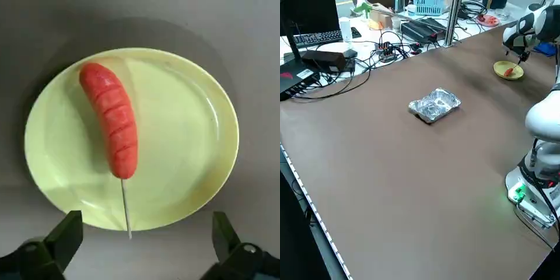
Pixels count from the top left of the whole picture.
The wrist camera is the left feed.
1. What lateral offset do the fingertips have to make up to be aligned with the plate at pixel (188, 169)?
Right by 3.6 cm.
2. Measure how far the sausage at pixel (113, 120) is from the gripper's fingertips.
7.5 cm.
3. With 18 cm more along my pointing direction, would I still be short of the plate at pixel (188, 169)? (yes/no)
No.
